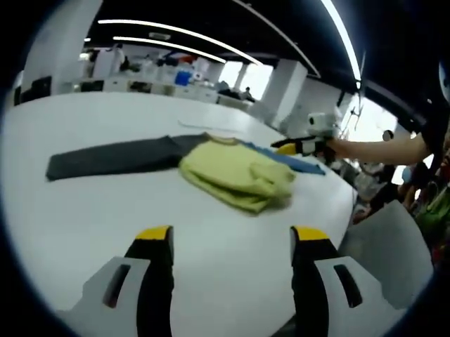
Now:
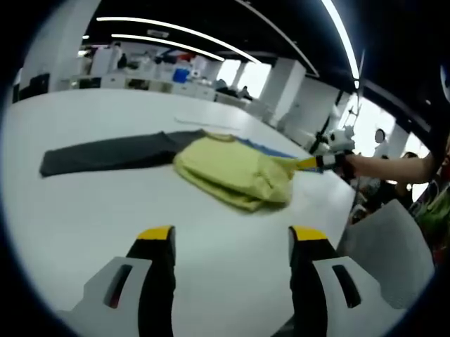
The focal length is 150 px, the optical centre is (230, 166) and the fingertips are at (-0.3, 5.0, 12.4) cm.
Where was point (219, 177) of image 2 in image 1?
[224, 180]
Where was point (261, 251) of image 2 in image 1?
[265, 251]
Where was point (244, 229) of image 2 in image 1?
[248, 231]
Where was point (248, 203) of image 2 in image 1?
[252, 205]
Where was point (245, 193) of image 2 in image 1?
[248, 195]
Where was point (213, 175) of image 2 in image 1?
[218, 178]
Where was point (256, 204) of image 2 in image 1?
[260, 206]
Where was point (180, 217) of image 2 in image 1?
[183, 220]
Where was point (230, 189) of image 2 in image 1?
[234, 192]
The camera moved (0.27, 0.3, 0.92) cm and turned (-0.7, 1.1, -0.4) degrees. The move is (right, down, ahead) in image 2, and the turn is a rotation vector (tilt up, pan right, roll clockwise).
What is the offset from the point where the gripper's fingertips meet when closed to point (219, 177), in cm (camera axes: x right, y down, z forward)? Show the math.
Same point in image 1: (224, 180)
Lens distortion: small
Without the rotation = (224, 180) rotated by (0.7, -1.1, 0.4) degrees = (221, 178)
Parallax in x = 221 - 219 = 2 px, too small to triangulate
Depth ~ 27.4 cm
Right of the camera ~ -2.0 cm
Down from the camera ~ 2.2 cm
From the fingertips = (right, down, depth) - fingertips = (-2.0, 2.2, 27.4) - (-0.3, 5.0, 12.4) = (-1.7, -2.8, 15.0) cm
Would the fingertips close on that exact spot? no
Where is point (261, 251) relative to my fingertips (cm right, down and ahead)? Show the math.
Same point in image 1: (265, 251)
Lens distortion: too large to triangulate
Depth ~ 17.9 cm
Right of the camera ~ 4.2 cm
Down from the camera ~ 11.9 cm
From the fingertips = (right, down, depth) - fingertips = (4.2, 11.9, 17.9) - (-0.3, 5.0, 12.4) = (4.5, 6.9, 5.5) cm
Would the fingertips close on that exact spot? no
